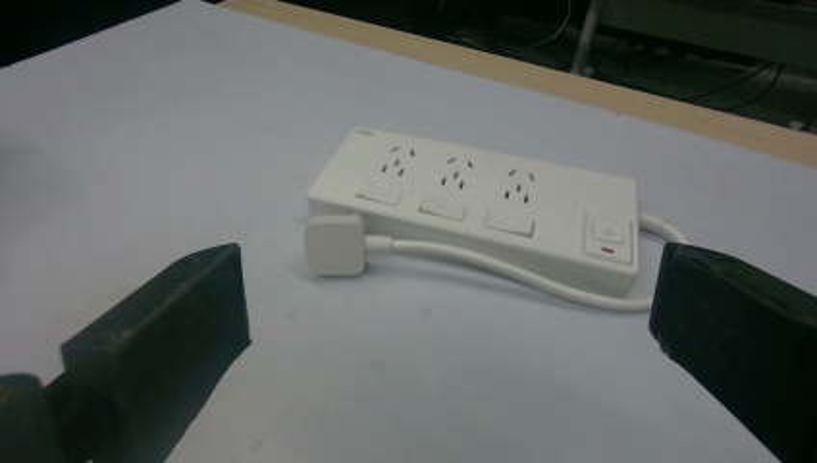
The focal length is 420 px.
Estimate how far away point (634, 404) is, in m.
0.21
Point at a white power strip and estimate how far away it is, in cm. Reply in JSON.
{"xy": [476, 205], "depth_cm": 27.5}
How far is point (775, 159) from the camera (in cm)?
33.9
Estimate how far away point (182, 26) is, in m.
0.55
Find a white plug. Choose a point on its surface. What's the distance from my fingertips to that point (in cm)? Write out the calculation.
Where the fingertips would meet: at (440, 255), depth ≈ 11.2 cm
White plug: at (332, 244), depth ≈ 25.4 cm
Ahead = object depth − fingertip depth = 25.4 − 11.2 = 14.2 cm
Right of the fingertips ≈ -5.4 cm
Down from the fingertips ≈ 0.1 cm
Distance = √(ahead² + right² + down²) = √(14.2² + (-5.4)² + 0.1²) = 15.2 cm
